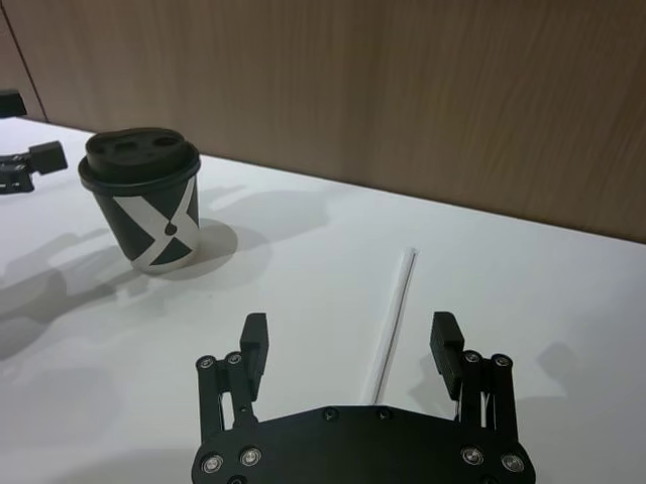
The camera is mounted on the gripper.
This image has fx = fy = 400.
Prompt: In this picture, how far from the camera is the surface at 521,54? Report lengths in inches. Return JSON.
Response: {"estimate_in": 13.5}

Prompt: In this picture, how far from the camera is the surface at 170,431? Report lengths in inches. Return JSON.
Response: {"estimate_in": 9.6}

Prompt: In this picture, how far from the camera is the surface at 459,301? Report lengths in inches. Return JSON.
Response: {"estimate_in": 13.5}

Prompt: In this picture, how far from the camera is the surface at 263,49? Report lengths in inches. Return JSON.
Response: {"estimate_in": 16.6}

Prompt: In this picture, how far from the camera is the surface at 171,418? Report lengths in inches. Return JSON.
Response: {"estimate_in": 9.9}

